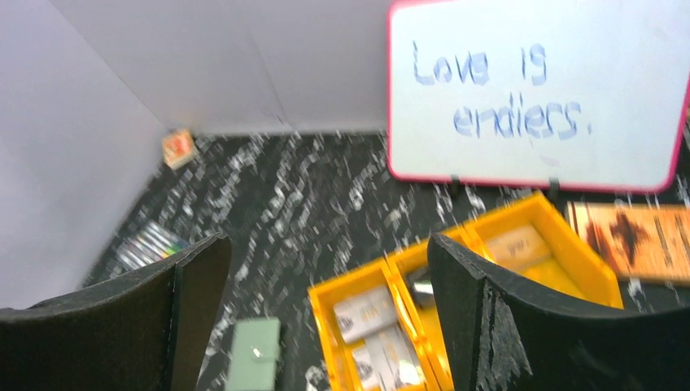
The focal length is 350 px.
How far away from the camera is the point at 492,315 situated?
0.283 feet

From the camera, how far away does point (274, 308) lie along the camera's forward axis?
592 mm

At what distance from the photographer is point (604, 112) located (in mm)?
506

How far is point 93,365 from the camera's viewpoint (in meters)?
0.067

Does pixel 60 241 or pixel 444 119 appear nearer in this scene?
pixel 444 119

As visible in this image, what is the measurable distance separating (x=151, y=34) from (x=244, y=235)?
1.551 ft

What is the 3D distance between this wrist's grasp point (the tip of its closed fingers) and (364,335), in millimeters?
402

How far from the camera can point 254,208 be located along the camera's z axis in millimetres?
738

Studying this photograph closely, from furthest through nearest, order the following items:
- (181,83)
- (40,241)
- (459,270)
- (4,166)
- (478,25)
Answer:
(181,83), (40,241), (4,166), (478,25), (459,270)

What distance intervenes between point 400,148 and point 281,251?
290 mm

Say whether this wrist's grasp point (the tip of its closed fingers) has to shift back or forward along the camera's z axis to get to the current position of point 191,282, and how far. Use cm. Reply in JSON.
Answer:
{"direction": "back", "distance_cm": 4.0}

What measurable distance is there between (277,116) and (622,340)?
85.2 cm

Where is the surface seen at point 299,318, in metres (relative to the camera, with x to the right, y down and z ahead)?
(-0.075, 0.192, 0.570)

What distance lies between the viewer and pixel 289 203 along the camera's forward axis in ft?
2.362

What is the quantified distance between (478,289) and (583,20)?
1.847 ft

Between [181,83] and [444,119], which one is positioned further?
[181,83]

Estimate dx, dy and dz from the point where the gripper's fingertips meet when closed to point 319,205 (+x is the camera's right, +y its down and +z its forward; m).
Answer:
(-0.044, -0.005, 0.546)

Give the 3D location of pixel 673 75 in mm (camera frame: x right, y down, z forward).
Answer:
(436, -165, 466)

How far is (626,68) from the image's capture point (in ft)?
1.586

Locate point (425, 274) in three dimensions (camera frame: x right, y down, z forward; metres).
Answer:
(0.117, 0.110, 0.520)

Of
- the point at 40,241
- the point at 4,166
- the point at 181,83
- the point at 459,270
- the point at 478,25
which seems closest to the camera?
the point at 459,270

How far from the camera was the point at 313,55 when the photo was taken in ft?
2.268

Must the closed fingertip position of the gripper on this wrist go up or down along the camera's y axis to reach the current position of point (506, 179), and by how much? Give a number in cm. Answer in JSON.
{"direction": "up", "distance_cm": 5.0}

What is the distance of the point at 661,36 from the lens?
46.0 centimetres

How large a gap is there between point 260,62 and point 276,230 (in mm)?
351

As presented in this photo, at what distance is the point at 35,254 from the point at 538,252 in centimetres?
93.5

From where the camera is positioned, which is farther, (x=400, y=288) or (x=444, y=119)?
(x=444, y=119)
